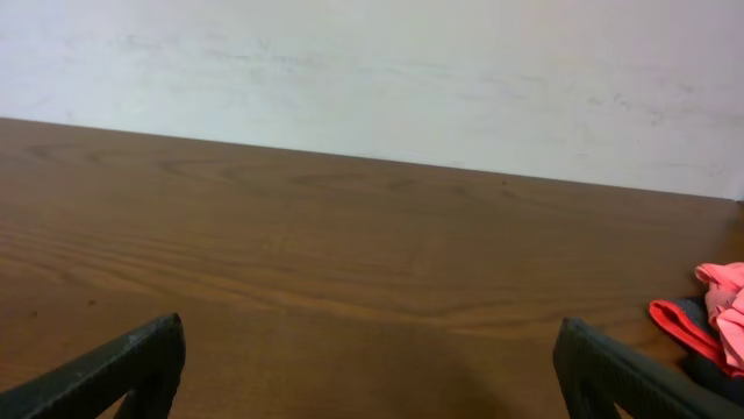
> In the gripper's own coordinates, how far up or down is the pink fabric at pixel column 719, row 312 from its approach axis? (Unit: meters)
It's 0.120m down in the gripper's frame.
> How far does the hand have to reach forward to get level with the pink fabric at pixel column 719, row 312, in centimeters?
The pink fabric at pixel column 719, row 312 is 15.7cm ahead.
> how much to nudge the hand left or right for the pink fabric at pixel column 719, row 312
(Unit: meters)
That's 0.267m to the right.
